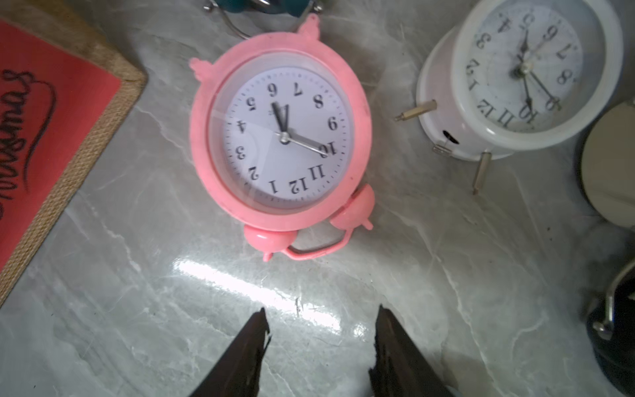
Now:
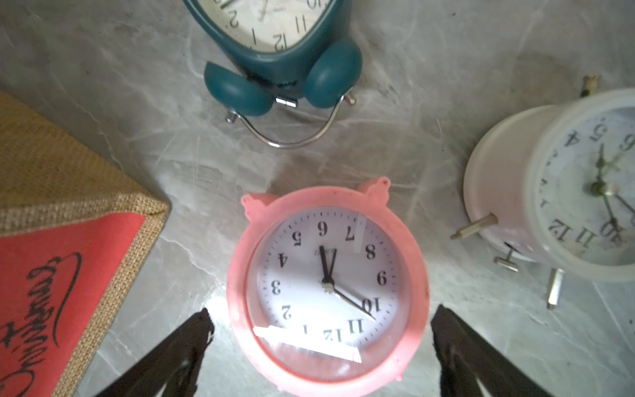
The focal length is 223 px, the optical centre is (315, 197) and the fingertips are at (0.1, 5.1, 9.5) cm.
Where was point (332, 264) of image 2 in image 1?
[286, 120]
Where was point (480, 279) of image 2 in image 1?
[422, 177]
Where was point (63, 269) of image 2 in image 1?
[37, 95]
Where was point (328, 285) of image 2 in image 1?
[286, 134]
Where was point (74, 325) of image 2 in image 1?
[45, 174]
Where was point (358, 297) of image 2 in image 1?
[315, 145]
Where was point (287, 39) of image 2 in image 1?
out of view
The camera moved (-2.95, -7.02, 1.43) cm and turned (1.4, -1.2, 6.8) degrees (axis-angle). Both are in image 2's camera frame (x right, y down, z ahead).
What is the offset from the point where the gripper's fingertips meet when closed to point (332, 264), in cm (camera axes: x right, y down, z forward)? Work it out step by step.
Match in image 1: (286, 120)
Lens distortion: small
Corrected for the turn = (286, 120) rotated by (-1.4, 1.2, -6.8) degrees = (282, 130)
Parallax in y = 130 - 264 = -134 px
Pixels from centre = 130 - 197 = -67 px
Depth = (focal length · move down - pixels from centre · move ahead) / parallax = (223 · (-7.02) - (-67) · 1.43) / (-134) = (-1565.46 - (-95.81)) / (-134) = -1469.65 / (-134) = 11.0 cm
Right of the camera ≈ 0.8 cm
Down from the camera ≈ 3.1 cm
From the fingertips = (right, down, depth) - fingertips = (0.8, 3.1, 11.0) - (0.1, 5.1, 9.5) = (0.7, -2.0, 1.5) cm
Between the fingers? no
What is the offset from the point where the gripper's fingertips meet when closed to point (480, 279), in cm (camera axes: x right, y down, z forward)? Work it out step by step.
Match in image 1: (422, 177)
Lens distortion: small
Corrected for the turn = (422, 177) rotated by (-1.4, 1.2, -6.8) degrees = (425, 169)
Parallax in y = 169 - 279 = -110 px
Pixels from centre = 169 - 197 = -28 px
Depth = (focal length · move down - pixels from centre · move ahead) / parallax = (223 · (-7.02) - (-28) · 1.43) / (-110) = (-1565.46 - (-40.04)) / (-110) = -1525.42 / (-110) = 13.9 cm
Right of the camera ≈ 10.3 cm
Down from the camera ≈ 4.8 cm
From the fingertips = (right, down, depth) - fingertips = (10.3, 4.8, 13.9) - (0.1, 5.1, 9.5) = (10.2, -0.3, 4.4) cm
Between the fingers? no
